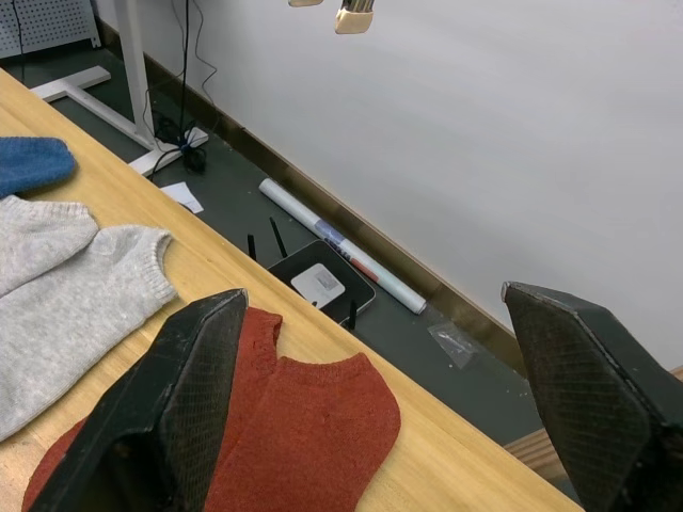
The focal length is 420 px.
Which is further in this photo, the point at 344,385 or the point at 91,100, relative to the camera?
the point at 91,100

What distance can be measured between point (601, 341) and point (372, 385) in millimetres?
228

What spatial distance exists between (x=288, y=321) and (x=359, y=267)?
81.8 cm

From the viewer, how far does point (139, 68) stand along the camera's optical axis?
106.9 cm

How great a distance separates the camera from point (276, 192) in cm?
118.0

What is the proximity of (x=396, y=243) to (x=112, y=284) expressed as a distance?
34.49 inches

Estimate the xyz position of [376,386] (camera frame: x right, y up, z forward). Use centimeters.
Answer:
(2.2, -9.2, 28.3)

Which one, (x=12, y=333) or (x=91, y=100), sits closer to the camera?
(x=12, y=333)

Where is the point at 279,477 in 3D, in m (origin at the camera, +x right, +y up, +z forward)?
(-0.038, -0.131, 0.238)

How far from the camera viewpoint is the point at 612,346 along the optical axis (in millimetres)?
68

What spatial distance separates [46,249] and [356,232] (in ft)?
2.960

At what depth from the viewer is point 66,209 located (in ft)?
1.042

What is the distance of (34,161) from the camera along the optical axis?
34.6 centimetres

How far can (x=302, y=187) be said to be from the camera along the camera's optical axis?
3.923ft

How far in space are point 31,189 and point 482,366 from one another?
101.1 centimetres

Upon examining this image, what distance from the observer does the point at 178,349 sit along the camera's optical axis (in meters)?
0.071

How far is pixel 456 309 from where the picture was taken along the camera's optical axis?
108.6 cm

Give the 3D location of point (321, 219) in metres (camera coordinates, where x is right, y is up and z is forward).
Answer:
(-0.064, 0.093, 1.206)

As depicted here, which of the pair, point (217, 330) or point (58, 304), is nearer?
point (217, 330)

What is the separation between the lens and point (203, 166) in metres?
1.203

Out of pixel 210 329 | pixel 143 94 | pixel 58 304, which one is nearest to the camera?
pixel 210 329

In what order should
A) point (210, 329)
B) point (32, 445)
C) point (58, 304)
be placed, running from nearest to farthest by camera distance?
point (210, 329), point (32, 445), point (58, 304)

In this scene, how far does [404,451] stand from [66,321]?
23.6cm
